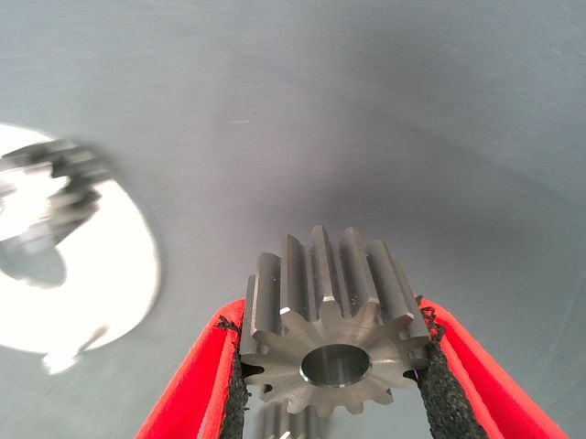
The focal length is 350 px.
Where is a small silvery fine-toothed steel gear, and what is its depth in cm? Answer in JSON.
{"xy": [336, 334], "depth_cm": 7.4}
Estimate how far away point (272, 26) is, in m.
0.15
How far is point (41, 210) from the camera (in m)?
0.17
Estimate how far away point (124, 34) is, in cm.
14.7
